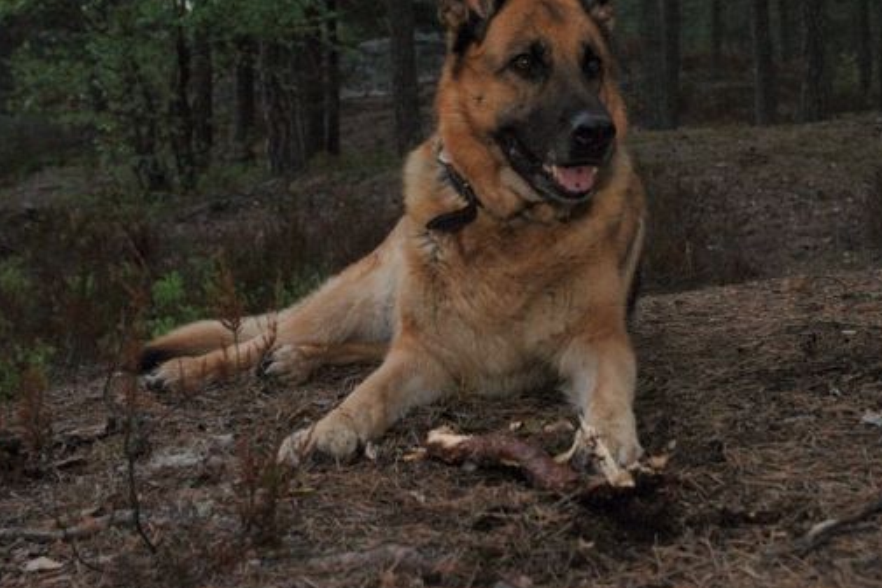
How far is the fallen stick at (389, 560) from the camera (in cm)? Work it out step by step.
Edge pixels: (306, 563), (452, 562)
Physical span ≈ 35.2 cm
Span in pixels = sqrt((452 - 306)^2 + (563 - 562)^2) = 146 px
Focal length ≈ 940 px
Distance from the camera = focal length * physical span / span in pixels = 940 * 35.2 / 146 = 226.6 cm
